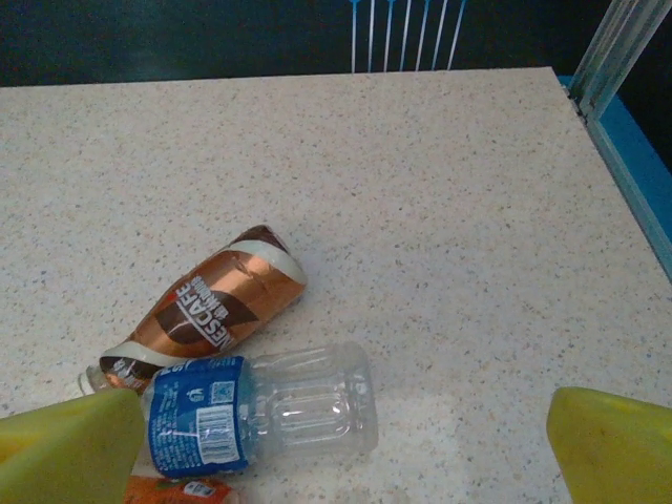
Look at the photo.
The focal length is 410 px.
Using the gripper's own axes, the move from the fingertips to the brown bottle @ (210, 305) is 0.080 m left, 0.066 m down and 0.144 m forward.
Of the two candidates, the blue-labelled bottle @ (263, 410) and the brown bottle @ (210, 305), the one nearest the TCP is the blue-labelled bottle.
